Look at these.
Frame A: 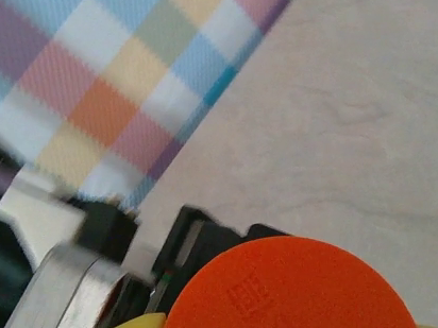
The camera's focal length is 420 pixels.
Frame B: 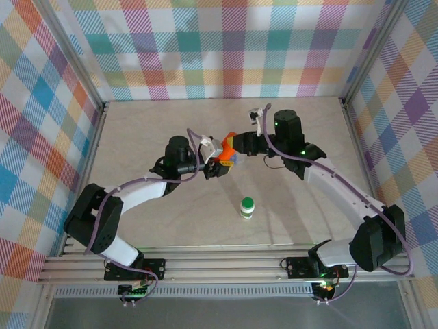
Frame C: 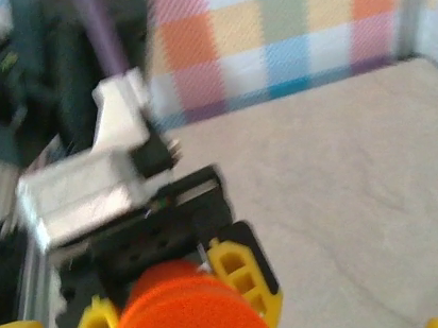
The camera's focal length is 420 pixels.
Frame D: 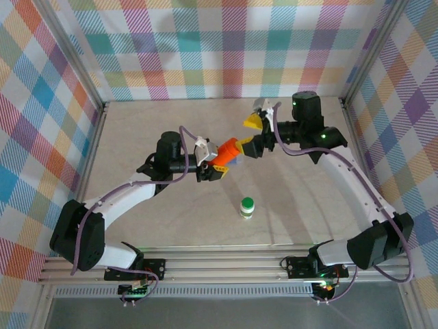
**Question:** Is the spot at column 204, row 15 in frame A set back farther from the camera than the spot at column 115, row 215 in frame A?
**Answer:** yep

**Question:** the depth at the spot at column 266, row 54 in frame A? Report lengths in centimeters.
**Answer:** approx. 70.4cm

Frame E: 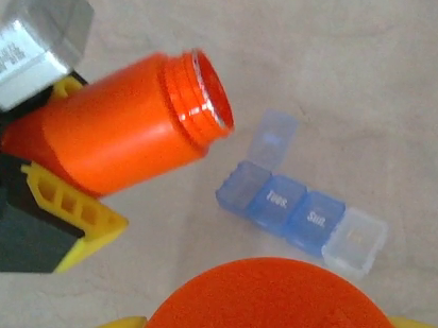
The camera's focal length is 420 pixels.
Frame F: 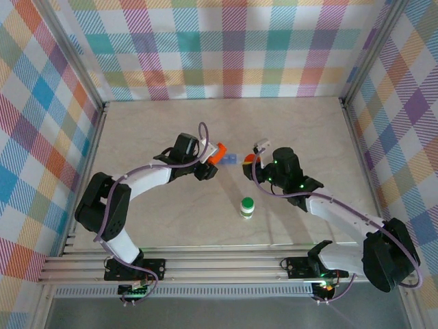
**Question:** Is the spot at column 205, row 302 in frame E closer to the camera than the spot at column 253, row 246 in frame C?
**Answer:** yep

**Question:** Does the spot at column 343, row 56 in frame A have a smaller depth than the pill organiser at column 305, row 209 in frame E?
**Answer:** nope

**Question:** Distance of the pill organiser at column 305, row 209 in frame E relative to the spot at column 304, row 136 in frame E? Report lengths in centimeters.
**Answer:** approx. 8.8cm

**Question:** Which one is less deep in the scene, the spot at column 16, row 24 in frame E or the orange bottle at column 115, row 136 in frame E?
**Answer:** the spot at column 16, row 24 in frame E

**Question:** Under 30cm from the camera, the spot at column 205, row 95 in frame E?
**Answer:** yep

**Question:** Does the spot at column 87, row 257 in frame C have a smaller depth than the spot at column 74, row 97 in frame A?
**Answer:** yep

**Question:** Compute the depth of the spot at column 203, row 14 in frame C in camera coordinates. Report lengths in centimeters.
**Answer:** approx. 71.6cm

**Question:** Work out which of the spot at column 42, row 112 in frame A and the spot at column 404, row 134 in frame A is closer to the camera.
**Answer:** the spot at column 404, row 134 in frame A

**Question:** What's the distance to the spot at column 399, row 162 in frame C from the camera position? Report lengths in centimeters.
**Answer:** approx. 59.1cm

